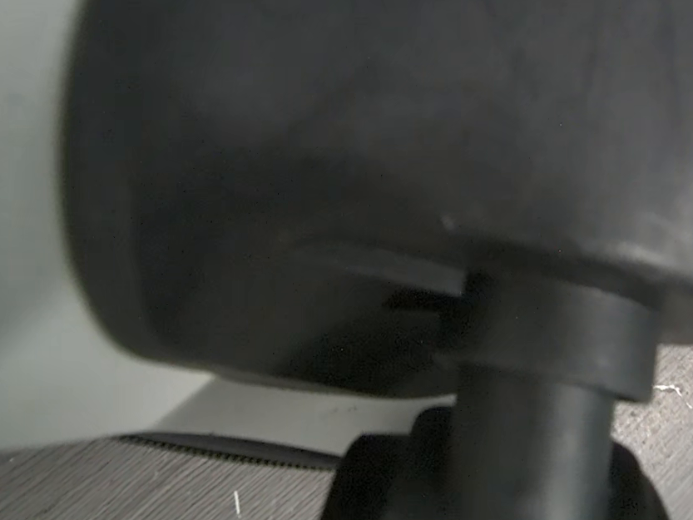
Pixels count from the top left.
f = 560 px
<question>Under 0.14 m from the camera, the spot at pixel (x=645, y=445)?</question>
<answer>no</answer>
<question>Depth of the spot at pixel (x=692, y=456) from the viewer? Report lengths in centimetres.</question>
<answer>25.3 cm</answer>
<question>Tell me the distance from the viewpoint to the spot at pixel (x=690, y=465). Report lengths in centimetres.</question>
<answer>25.2 cm</answer>
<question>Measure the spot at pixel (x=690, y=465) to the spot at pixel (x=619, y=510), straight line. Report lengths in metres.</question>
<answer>0.249 m</answer>
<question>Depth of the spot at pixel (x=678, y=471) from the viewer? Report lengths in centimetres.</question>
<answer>25.3 cm</answer>
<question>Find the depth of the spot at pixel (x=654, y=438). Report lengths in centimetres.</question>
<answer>25.5 cm</answer>
